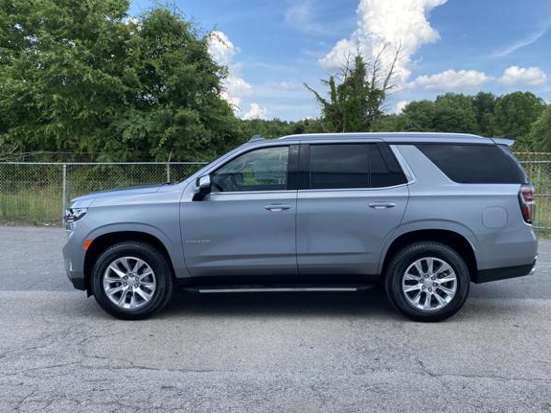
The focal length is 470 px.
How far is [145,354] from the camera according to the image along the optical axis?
4218mm

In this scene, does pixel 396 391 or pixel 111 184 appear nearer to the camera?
pixel 396 391

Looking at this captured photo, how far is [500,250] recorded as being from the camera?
4.84 meters

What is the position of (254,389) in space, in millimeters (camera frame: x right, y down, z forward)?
(-158, 1379, 3525)

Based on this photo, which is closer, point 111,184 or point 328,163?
point 328,163

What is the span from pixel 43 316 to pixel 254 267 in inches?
96.1

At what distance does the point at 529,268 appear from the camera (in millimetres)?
4946

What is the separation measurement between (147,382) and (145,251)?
1.65m

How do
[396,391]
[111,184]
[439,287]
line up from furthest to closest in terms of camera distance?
[111,184]
[439,287]
[396,391]

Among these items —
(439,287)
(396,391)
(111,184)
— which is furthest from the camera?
(111,184)

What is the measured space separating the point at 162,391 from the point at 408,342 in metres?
2.29

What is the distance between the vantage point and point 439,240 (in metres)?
5.01

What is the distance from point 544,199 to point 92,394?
10999 millimetres

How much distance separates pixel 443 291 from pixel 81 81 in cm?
1702

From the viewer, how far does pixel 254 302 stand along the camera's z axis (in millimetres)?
5711

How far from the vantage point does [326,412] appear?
3.18 m

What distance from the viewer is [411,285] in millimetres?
4905

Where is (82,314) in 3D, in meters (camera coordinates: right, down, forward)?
(-2.18, 1.22, 5.34)

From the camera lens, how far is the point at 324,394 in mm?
3432

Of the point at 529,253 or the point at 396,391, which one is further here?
the point at 529,253

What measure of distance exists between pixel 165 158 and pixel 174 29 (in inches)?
218

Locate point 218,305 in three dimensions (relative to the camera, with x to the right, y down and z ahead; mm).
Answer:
(-677, 1184, 5624)

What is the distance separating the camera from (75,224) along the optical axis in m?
5.08
